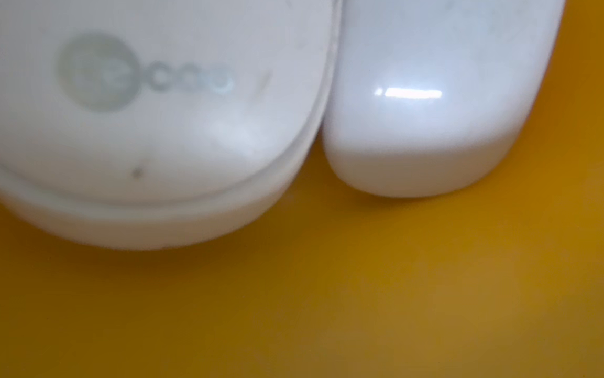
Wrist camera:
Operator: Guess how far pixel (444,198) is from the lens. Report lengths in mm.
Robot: 81 millimeters
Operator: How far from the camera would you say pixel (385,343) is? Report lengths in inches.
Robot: 2.3 inches
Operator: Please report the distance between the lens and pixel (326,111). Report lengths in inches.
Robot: 2.7 inches
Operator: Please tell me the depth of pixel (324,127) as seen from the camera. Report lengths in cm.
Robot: 7.1 centimeters
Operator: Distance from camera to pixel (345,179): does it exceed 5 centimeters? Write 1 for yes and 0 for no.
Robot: 1
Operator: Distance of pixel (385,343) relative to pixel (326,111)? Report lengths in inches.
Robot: 1.5 inches
